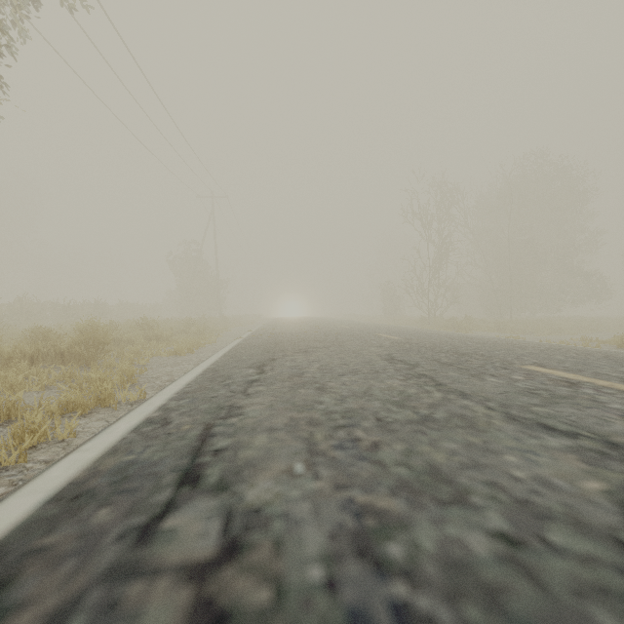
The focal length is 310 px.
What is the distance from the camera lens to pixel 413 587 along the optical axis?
729mm

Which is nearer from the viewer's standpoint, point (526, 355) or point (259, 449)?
point (259, 449)

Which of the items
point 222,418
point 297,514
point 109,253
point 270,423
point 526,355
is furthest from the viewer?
point 109,253

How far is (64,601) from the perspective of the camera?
742 millimetres

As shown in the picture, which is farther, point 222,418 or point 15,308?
point 15,308

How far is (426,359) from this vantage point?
392 centimetres

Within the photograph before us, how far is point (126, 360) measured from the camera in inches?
197

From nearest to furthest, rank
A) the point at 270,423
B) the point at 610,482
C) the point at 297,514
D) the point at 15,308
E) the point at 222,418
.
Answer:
1. the point at 297,514
2. the point at 610,482
3. the point at 270,423
4. the point at 222,418
5. the point at 15,308

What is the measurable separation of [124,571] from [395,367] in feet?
9.68

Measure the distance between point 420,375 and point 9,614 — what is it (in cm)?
281

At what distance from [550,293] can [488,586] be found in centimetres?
3173

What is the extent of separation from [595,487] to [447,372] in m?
2.00

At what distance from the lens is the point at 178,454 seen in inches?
58.9

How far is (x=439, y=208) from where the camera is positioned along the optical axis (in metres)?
20.4

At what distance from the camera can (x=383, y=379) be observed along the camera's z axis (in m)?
2.83

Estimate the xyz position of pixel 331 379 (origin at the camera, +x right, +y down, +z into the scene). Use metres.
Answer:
(0.18, 0.64, 2.92)

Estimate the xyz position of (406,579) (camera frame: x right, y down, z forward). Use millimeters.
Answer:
(226, 644, 751)

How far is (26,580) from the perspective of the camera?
0.81m

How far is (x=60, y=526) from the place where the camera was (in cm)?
102

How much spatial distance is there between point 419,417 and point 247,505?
3.76 ft

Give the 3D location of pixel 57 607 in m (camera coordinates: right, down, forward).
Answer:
(-0.59, 0.69, 0.73)

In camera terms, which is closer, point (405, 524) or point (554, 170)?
point (405, 524)

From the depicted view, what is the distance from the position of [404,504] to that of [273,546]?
0.44m
